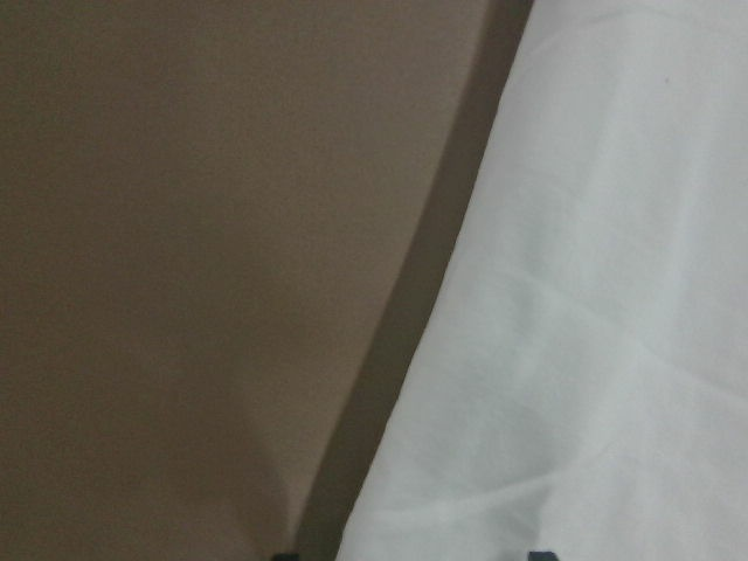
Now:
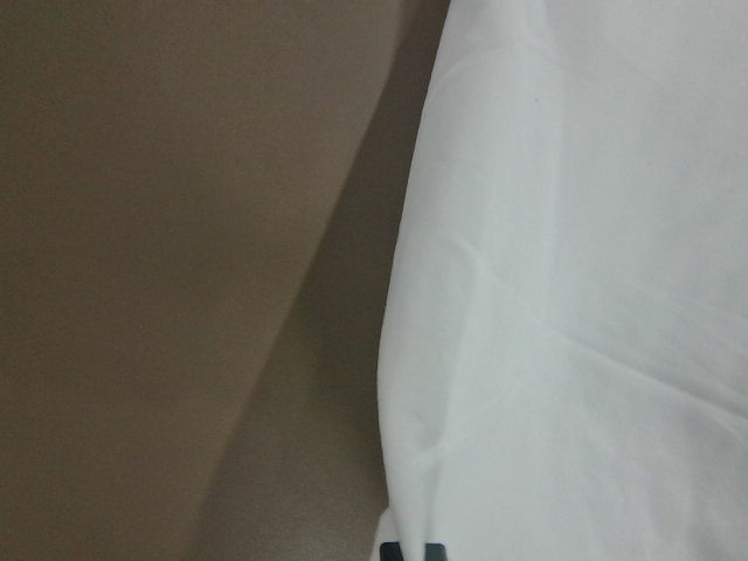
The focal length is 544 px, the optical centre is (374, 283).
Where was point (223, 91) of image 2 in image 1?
[273, 69]
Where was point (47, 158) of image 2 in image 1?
[49, 154]
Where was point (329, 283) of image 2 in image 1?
[405, 313]
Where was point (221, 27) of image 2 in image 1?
out of view
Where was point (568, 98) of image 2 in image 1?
[700, 78]
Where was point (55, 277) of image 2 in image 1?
[57, 308]
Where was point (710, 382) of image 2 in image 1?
out of view
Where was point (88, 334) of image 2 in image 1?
[98, 382]
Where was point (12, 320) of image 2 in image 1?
[1, 365]
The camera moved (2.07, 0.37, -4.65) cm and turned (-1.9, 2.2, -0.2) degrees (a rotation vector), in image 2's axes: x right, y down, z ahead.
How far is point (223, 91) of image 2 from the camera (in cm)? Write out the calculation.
Same point in image 1: (273, 69)
Lens distortion: small
Corrected for the turn = (273, 69) rotated by (1.9, -2.2, 0.2) degrees = (250, 46)
Parallax in y = 46 - 91 = -45 px
Pixels from centre = 46 - 283 = -237 px
Depth = (focal length * move down - pixels from centre * move ahead) / parallax = (544 * 0.37 - (-237) * (-4.65)) / (-45) = (201.28 - 1102.05) / (-45) = -900.77 / (-45) = 20.0 cm
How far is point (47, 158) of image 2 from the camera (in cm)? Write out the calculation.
Same point in image 1: (49, 154)
Lens distortion: small
Corrected for the turn = (49, 154) rotated by (1.9, -2.2, 0.2) degrees = (17, 130)
Parallax in x = 17 - 47 = -30 px
Pixels from centre = 17 - 374 = -357 px
Depth = (focal length * move right - pixels from centre * move ahead) / parallax = (544 * 2.07 - (-357) * (-4.65)) / (-30) = (1126.08 - 1660.05) / (-30) = -533.97 / (-30) = 17.8 cm
